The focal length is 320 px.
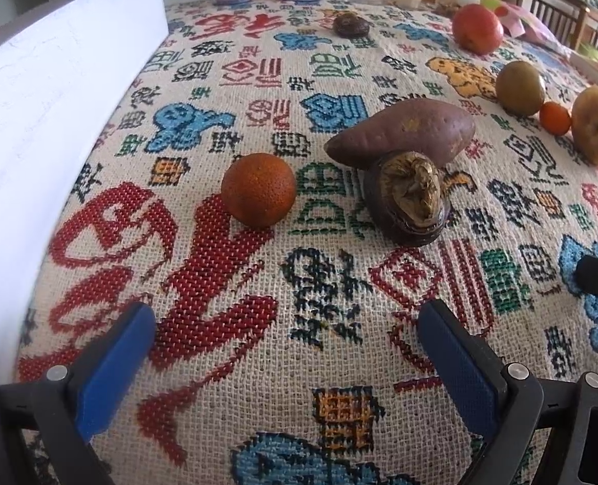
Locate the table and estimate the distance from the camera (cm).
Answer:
(338,388), 10.0 cm

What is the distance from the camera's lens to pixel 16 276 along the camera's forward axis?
10.1cm

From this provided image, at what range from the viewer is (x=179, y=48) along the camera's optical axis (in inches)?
11.03

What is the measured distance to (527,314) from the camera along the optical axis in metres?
0.110

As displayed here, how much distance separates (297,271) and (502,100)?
235 millimetres

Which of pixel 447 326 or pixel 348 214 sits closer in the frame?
pixel 447 326

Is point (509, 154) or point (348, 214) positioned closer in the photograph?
point (348, 214)

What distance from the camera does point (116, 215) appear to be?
0.465ft

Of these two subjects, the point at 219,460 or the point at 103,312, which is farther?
the point at 103,312

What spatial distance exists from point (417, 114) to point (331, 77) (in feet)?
0.390

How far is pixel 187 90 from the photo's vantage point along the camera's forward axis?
215mm

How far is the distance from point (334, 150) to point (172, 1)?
3.017 metres

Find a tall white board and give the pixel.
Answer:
[5,132]

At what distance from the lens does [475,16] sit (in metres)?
0.253

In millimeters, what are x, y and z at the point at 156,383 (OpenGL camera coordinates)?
(-50, -52, -97)

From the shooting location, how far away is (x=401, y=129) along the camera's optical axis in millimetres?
133

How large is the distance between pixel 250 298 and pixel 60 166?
0.440 ft

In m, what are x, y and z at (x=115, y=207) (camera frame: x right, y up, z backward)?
(-0.096, 0.017, -0.145)

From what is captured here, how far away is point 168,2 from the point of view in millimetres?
2031
